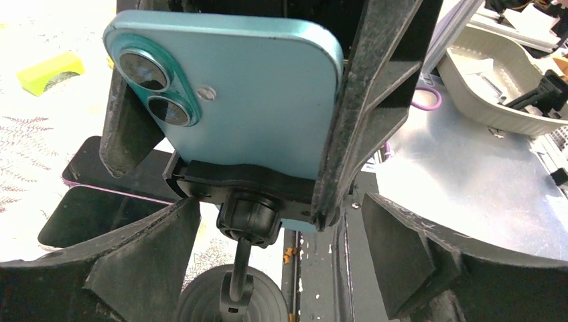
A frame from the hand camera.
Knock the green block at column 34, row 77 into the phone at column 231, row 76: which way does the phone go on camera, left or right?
Right.
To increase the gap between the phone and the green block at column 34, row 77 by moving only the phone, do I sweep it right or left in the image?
Right.
